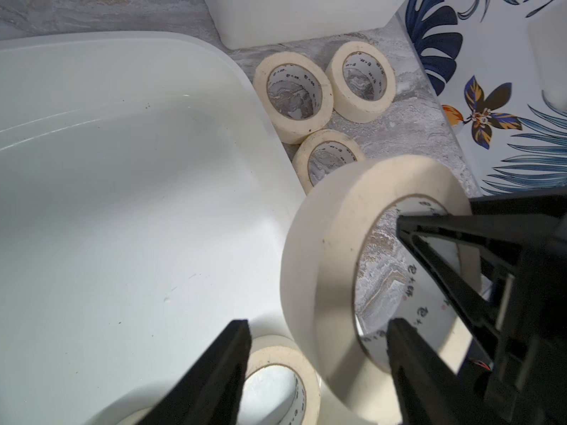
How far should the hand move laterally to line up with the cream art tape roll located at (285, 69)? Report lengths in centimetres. 4.8 centimetres left
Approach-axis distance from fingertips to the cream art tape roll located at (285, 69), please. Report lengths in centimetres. 31.9 centimetres
